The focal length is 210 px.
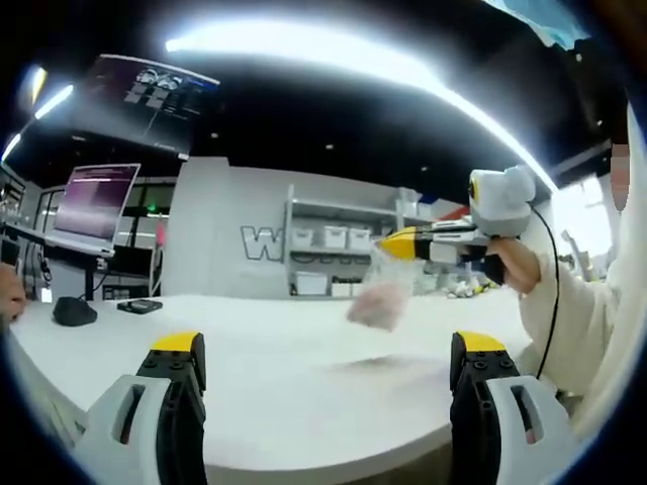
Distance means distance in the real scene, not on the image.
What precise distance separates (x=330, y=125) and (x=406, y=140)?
4.272ft

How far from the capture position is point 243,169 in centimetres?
339.5

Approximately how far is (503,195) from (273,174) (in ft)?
12.521

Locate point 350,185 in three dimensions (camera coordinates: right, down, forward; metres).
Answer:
(0.428, -1.118, 4.119)

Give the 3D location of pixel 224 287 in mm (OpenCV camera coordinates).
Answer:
(-1531, 670, 2867)

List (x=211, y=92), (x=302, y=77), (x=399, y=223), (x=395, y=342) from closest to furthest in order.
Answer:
(x=395, y=342)
(x=211, y=92)
(x=302, y=77)
(x=399, y=223)

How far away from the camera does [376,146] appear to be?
3276mm

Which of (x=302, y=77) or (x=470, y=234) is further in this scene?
(x=302, y=77)

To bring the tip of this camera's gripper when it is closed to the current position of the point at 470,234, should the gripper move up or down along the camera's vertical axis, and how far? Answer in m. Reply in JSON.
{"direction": "up", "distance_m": 0.058}

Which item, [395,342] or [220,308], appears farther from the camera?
[220,308]

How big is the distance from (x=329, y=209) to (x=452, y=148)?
251.3cm

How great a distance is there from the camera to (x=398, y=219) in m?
3.625

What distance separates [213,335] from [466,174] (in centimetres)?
496.1

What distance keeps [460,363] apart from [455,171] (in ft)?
15.526

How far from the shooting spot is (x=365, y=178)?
412.1cm

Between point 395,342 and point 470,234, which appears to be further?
point 395,342

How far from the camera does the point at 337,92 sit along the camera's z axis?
2.296 metres

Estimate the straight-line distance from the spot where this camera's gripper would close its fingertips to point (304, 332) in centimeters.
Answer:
32.0

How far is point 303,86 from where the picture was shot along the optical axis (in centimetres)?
217.8

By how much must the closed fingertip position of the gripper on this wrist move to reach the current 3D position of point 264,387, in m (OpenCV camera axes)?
(-0.057, 0.085, 0.036)

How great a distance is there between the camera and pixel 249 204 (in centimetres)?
333.5

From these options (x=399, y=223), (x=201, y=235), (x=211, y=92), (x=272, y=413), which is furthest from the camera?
(x=399, y=223)

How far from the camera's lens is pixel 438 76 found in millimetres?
1801

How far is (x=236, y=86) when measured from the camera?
6.646 ft

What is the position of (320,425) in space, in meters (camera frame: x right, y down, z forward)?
(-0.005, 0.126, 0.106)

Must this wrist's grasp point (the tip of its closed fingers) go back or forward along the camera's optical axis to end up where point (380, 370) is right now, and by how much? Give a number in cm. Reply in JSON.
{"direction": "forward", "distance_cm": 8.6}

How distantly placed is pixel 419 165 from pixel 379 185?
1039 mm
